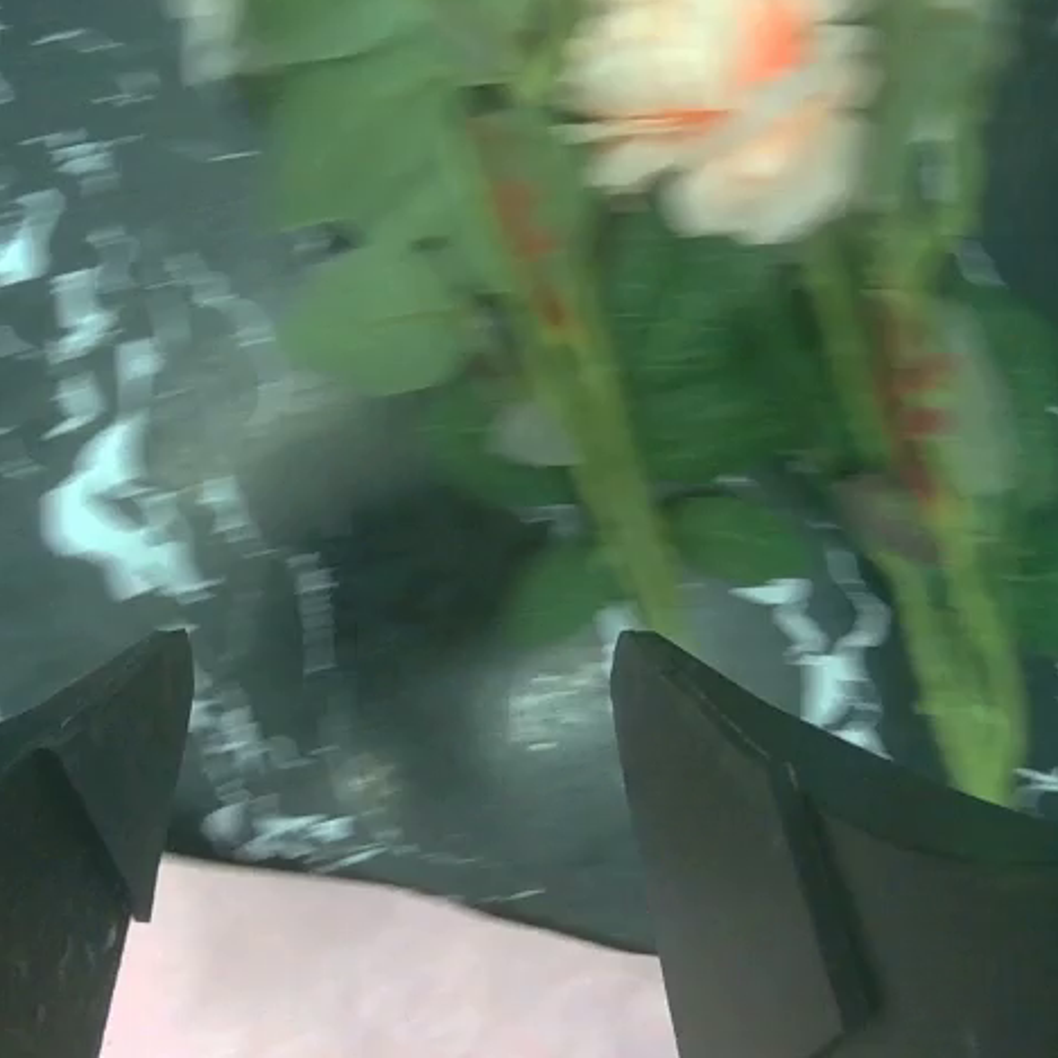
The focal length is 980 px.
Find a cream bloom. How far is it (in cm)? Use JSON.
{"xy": [720, 75], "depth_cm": 15.9}
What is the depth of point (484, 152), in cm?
18.0
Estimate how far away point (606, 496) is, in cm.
20.0
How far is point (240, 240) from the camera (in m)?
0.212
